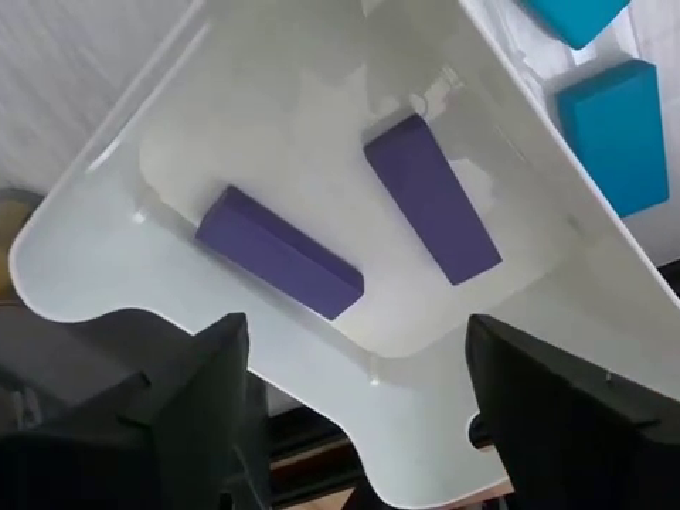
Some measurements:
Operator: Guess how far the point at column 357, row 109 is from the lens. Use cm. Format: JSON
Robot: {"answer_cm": 18.1}
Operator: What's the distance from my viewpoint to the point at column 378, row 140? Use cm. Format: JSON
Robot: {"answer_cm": 18.5}
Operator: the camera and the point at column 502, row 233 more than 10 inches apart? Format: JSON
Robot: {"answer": false}
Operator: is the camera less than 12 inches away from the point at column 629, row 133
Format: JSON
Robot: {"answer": true}
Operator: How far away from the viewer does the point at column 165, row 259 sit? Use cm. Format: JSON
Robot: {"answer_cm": 18.5}
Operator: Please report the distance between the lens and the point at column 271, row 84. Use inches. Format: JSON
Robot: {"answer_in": 6.9}
